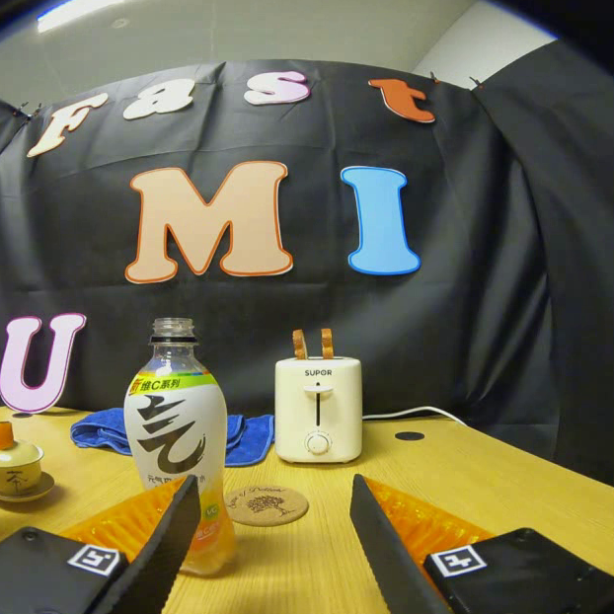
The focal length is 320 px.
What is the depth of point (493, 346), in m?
0.725
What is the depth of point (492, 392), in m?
0.728
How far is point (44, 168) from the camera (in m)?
0.685
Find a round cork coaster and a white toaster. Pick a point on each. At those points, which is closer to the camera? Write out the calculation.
Round cork coaster: at (266, 505), depth: about 32.0 cm
White toaster: at (318, 412), depth: about 45.6 cm
Comparison: 32.0 < 45.6
Closer: round cork coaster
